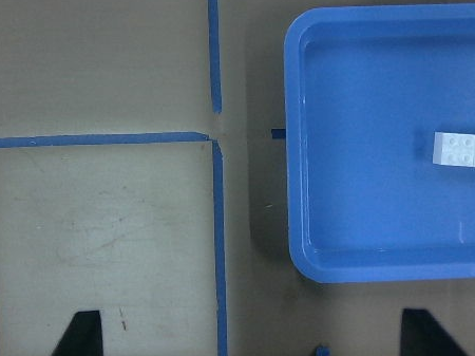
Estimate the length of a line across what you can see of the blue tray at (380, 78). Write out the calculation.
Real size ≈ 26.3 cm
Edges: (416, 5), (424, 277)
Size in the image = √((424 - 416)² + (277 - 5)²) = 272 px
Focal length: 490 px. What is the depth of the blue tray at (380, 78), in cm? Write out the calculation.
Depth = focal length × real size / size in the image = 490 × 26.3 / 272 = 47.4 cm
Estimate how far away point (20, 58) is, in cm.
49.8
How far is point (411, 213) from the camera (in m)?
0.506
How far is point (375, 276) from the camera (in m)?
0.477
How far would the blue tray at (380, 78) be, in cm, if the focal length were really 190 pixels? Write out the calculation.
Depth = focal length × real size / size in the image = 190 × 26.3 / 272 = 18.4 cm
